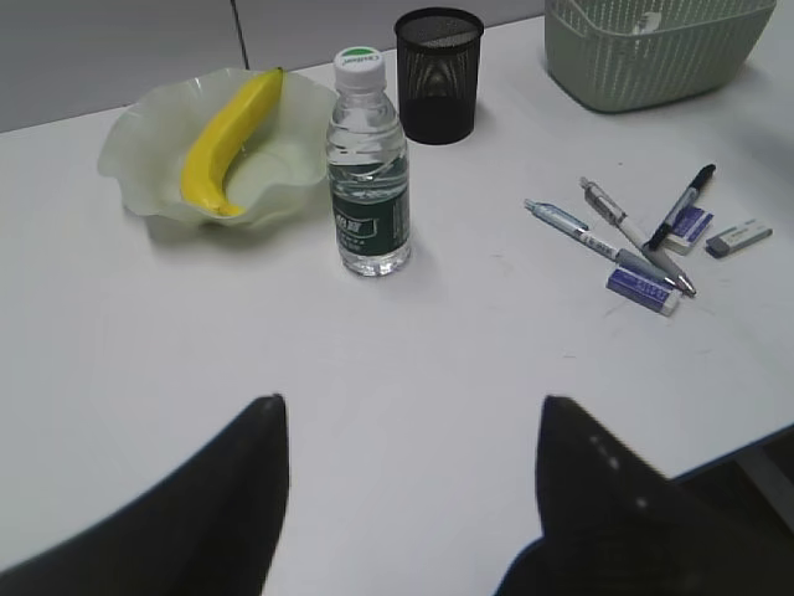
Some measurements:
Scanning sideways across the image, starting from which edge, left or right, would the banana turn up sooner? left
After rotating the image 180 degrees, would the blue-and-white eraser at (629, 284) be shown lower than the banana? no
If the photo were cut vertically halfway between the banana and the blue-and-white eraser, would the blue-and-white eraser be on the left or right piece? right
